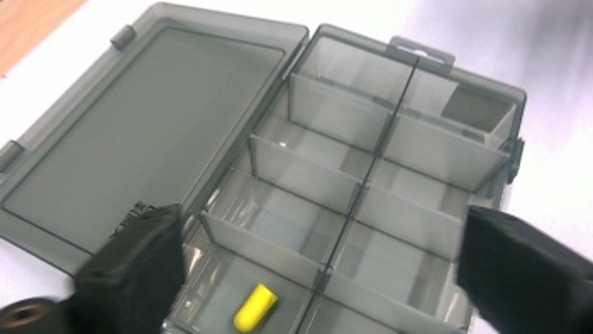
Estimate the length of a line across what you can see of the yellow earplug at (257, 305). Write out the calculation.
Real size: about 2.5 cm
Edges: (239, 331), (269, 290)
Size in pixels = sqrt((269 - 239)^2 + (331 - 290)^2) = 51 px
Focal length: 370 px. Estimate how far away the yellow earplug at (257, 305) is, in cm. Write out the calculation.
Depth = focal length * real size / size in pixels = 370 * 2.5 / 51 = 18.1 cm
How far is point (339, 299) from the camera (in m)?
0.190
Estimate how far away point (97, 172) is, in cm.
22.7
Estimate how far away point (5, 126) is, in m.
0.245
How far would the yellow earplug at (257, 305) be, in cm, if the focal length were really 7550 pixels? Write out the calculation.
Depth = focal length * real size / size in pixels = 7550 * 2.5 / 51 = 370.1 cm
